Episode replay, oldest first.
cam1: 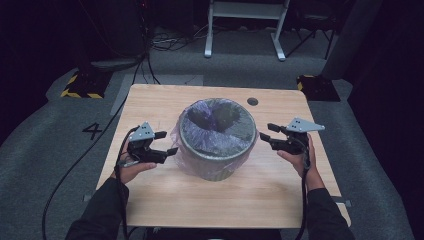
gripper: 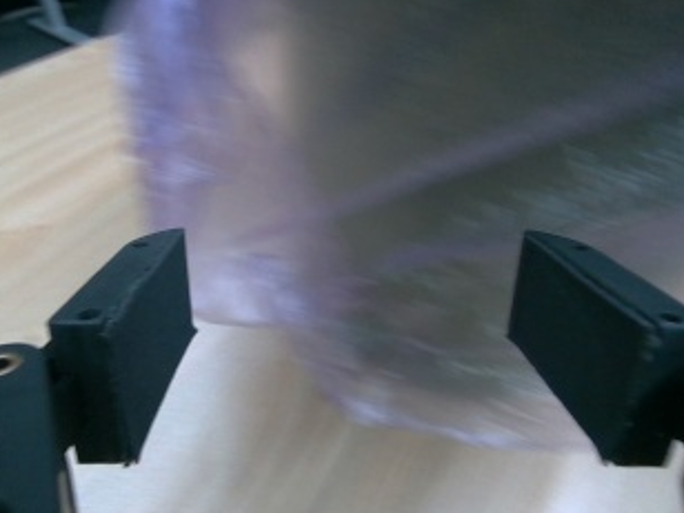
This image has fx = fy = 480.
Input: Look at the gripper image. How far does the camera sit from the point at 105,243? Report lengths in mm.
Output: 258 mm.
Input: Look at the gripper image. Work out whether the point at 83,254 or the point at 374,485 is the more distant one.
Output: The point at 83,254.
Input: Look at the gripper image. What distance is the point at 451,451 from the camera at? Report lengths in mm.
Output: 199 mm.
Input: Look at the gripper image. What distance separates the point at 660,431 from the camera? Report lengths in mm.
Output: 74 mm.
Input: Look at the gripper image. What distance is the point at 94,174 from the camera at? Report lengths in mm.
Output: 297 mm.
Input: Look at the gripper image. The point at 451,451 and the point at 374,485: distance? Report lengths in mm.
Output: 36 mm.
